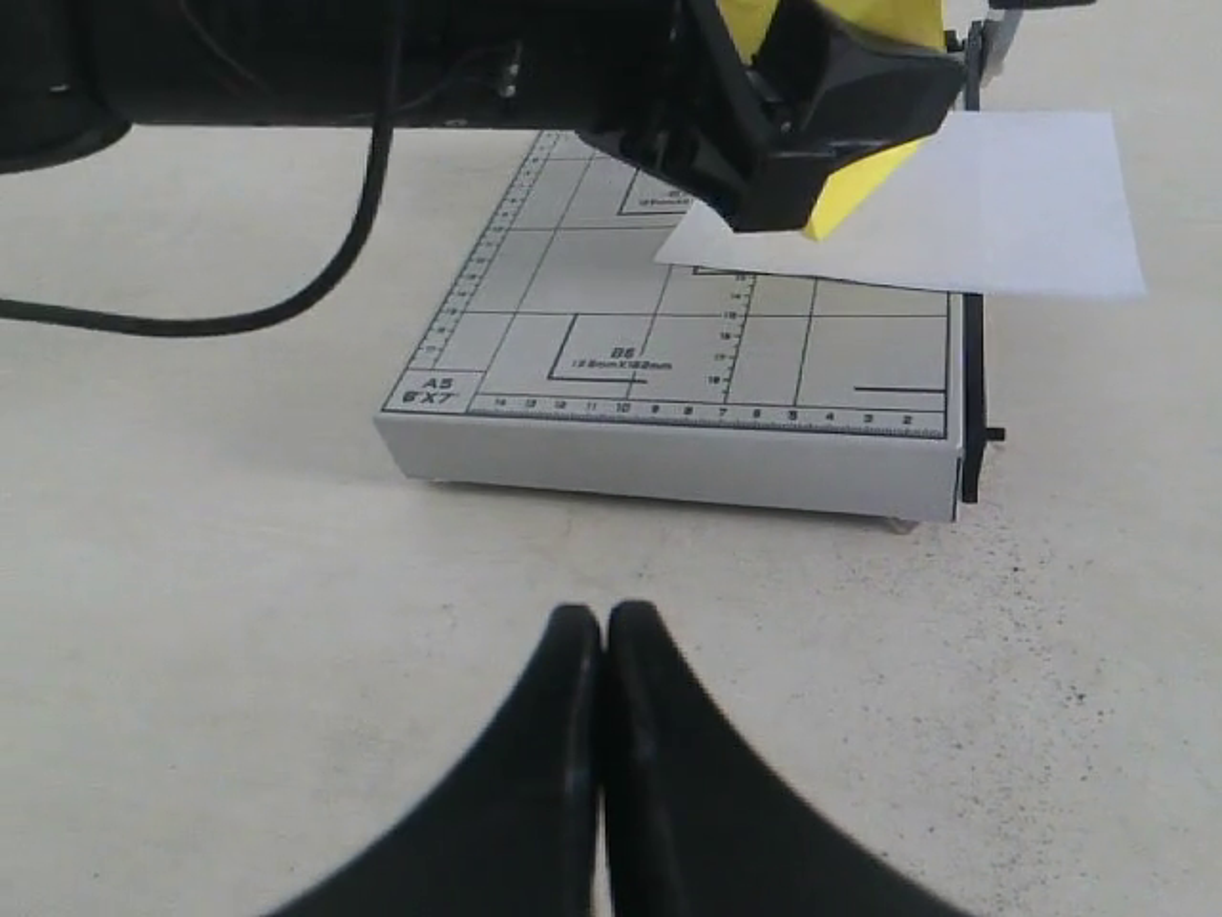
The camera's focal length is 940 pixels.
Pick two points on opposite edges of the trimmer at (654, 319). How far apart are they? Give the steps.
Actual size ≈ 18.0 cm
Opposite edges: (439, 302), (974, 346)
Size in pixels = √((974 - 439)² + (346 - 302)²) = 537 px
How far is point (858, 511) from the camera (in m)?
0.272
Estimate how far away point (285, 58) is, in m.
0.201
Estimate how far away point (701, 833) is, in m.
0.069
